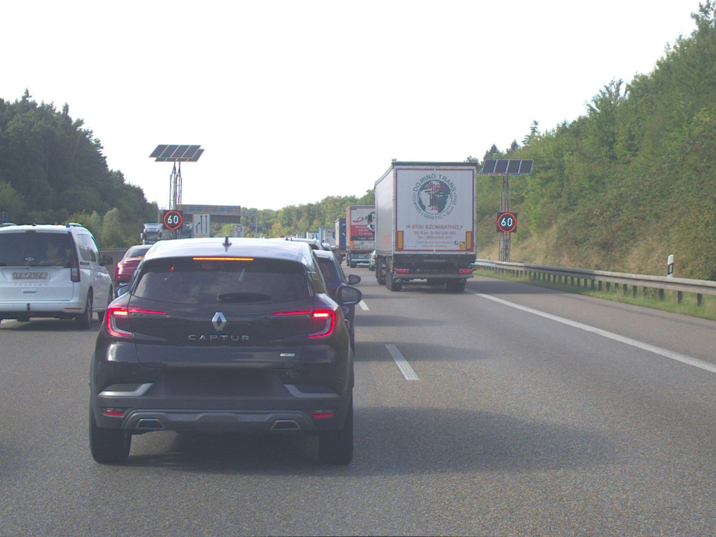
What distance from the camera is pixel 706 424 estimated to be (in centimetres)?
1314

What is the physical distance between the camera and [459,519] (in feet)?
27.9

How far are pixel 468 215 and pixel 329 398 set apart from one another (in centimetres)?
3675

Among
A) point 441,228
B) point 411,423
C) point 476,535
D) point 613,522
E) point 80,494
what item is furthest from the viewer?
point 441,228

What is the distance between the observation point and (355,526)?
8.46 metres

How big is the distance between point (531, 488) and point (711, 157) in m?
54.8

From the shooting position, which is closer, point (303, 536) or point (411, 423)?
point (303, 536)

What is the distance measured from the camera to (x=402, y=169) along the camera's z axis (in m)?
46.2

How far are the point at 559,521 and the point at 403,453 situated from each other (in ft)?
9.16

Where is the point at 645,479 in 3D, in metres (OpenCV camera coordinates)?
(1.89, 1.38, 10.10)

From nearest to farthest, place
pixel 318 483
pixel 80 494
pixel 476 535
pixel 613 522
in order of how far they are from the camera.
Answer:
pixel 476 535 < pixel 613 522 < pixel 80 494 < pixel 318 483

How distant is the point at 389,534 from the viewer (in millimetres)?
8149

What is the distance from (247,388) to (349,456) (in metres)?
0.85

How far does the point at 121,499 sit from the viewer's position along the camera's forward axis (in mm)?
9260

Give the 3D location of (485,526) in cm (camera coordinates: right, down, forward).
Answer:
(69, 140, 835)

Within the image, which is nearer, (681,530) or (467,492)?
(681,530)

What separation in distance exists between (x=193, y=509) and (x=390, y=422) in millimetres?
4302

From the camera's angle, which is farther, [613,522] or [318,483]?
[318,483]

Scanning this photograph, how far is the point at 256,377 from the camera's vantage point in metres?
9.82

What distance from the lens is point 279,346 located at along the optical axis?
9827mm

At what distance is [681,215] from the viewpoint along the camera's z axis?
194ft

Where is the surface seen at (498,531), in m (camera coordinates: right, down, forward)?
(0.74, 1.38, 8.12)

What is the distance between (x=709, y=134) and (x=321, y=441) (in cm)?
6870
